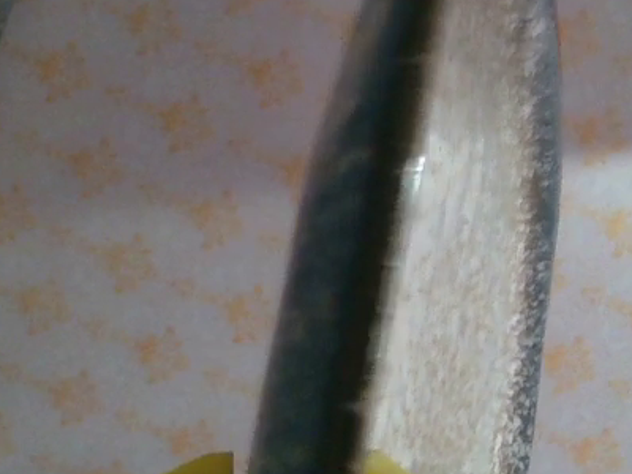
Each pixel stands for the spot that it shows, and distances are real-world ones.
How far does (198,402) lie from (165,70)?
0.32m

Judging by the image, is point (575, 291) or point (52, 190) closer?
point (52, 190)

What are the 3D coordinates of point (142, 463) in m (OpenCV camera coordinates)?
(-0.169, 0.222, 0.589)

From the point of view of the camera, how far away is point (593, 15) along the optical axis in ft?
1.99

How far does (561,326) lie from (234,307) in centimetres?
31.6

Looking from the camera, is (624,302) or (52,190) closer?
(52,190)

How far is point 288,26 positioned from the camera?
582 mm

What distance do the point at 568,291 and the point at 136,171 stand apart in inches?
16.85

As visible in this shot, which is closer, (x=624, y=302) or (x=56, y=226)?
(x=56, y=226)

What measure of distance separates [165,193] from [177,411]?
21.1 centimetres

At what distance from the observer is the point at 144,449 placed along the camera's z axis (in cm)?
58.8

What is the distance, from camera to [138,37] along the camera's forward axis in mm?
571

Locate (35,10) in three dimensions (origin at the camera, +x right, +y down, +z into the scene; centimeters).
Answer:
(-26.0, -21.0, 56.1)

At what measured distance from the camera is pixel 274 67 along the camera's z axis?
583mm

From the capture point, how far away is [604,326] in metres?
0.62

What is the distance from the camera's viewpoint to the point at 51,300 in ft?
1.88

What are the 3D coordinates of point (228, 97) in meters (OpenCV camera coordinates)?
(-0.082, -0.130, 0.580)

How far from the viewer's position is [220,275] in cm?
58.7

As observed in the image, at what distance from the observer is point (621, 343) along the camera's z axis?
2.028 feet

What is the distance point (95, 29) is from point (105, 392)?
34.3 centimetres

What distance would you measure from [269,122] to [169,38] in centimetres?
12.0
